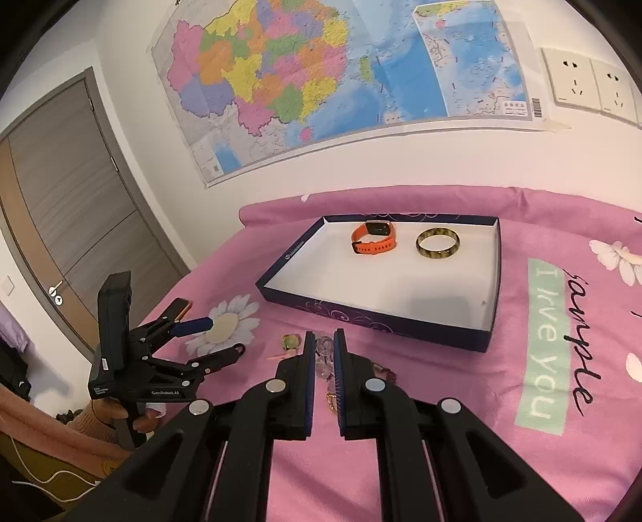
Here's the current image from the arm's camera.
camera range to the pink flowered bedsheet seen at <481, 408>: 14.1 centimeters
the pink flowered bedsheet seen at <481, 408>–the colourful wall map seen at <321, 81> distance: 49.9 centimeters
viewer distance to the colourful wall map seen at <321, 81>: 33.0 centimeters
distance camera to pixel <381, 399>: 6.9 centimeters
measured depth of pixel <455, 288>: 24.1 centimeters
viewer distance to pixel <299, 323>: 29.4 centimeters
